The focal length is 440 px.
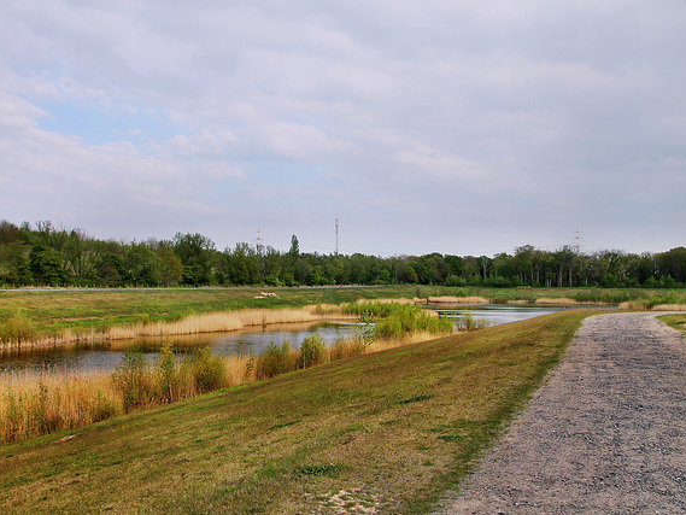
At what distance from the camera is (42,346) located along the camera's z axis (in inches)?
1093

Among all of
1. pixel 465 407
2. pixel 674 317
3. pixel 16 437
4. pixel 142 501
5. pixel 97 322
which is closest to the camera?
pixel 142 501

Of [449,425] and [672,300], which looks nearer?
[449,425]

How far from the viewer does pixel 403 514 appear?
431 cm

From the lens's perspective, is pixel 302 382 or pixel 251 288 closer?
pixel 302 382

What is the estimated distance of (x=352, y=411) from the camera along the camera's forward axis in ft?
29.3

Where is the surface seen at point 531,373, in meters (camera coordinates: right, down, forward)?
(4.36, 2.69, 10.28)

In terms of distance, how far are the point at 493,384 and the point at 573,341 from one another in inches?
251

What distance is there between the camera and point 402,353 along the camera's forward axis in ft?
56.4

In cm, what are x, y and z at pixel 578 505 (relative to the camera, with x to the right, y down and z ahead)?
(222, 235, 419)

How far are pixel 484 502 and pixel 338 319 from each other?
4493 centimetres

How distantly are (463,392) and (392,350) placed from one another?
1077 cm

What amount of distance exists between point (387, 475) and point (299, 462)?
135 cm

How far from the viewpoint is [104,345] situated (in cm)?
2899

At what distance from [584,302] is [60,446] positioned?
69.3 meters

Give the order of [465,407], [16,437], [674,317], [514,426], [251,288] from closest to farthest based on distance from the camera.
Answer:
[514,426] < [465,407] < [16,437] < [674,317] < [251,288]

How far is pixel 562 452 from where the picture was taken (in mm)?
5553

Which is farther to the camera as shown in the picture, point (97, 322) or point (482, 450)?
point (97, 322)

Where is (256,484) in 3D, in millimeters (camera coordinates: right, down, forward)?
(-1067, 2791, 5456)

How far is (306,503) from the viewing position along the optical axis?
4.76 metres

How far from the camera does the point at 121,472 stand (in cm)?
697

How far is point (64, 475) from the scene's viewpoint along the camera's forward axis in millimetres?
7210

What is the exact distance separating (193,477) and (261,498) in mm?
1671
